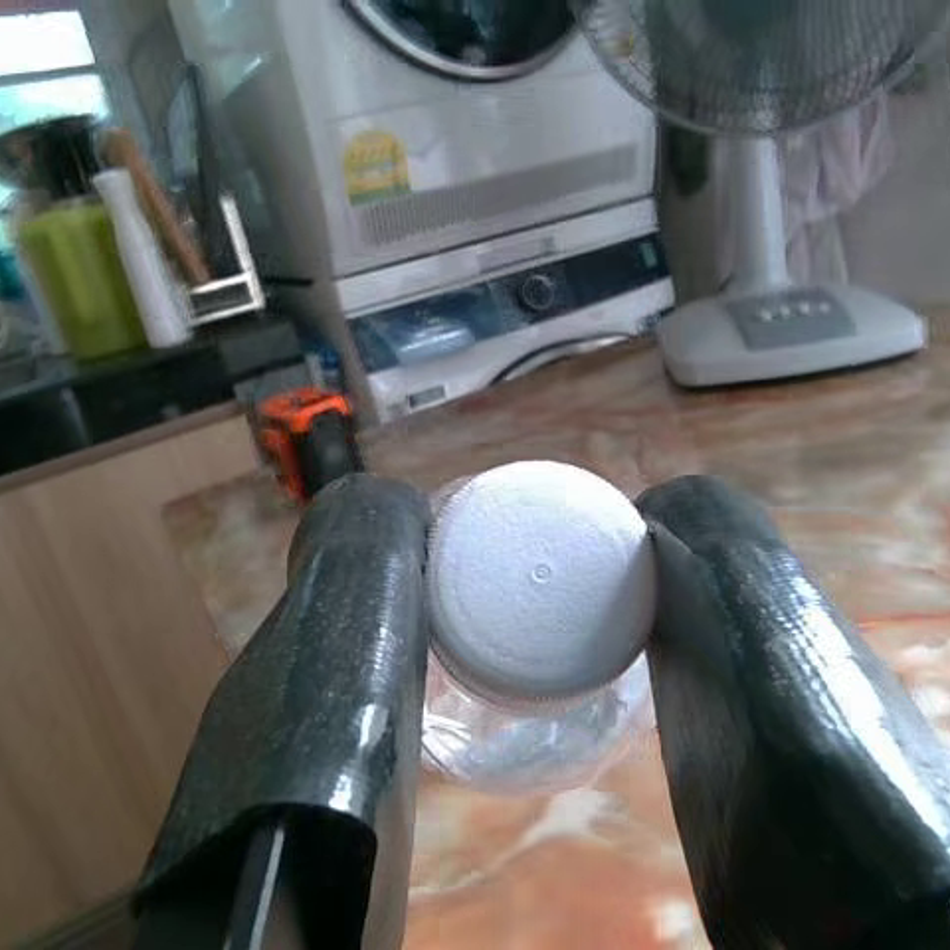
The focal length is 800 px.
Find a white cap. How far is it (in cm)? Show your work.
Position in the image: (539, 553)
Endpoints: (541, 462), (541, 699)
Size in pixels = 699 - 462 = 237 px
Actual size ~ 2.8 cm
Distance from the camera = focal length * actual size / size in pixels = 800 * 2.8 / 237 = 9.5 cm
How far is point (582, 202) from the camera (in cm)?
113.1
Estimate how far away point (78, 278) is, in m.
1.019
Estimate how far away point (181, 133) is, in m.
1.089
